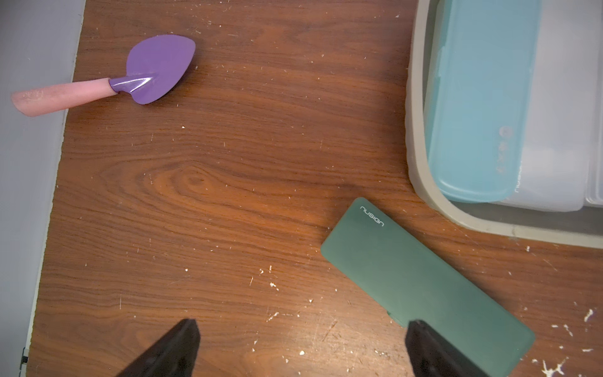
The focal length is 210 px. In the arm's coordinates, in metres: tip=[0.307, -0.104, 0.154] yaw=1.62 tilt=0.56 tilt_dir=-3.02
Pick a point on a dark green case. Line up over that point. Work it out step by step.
Dark green case: pixel (424, 283)
Going straight down, the gripper lands at: (307, 259)
Offset right in the image ≈ 0.112 m
Offset up in the image ≈ -0.016 m
Image right, in the arm's axes = (cos(yaw), sin(yaw)) = (cos(1.62), sin(1.62)) = (-0.049, 0.999)
Image up, in the arm's axes = (-sin(yaw), cos(yaw)) = (-0.999, -0.049)
Move = offset right * image right + offset up * image up = 0.112 * (-0.049, 0.999) + (-0.016) * (-0.999, -0.049) = (0.010, 0.113) m
New position = tip + move = (0.307, -0.104) + (0.010, 0.113) = (0.317, 0.009) m
Length of the move = sqrt(0.010^2 + 0.113^2) = 0.113 m
Lined up to begin with (within 0.02 m)? 0.113 >= 0.02, so no
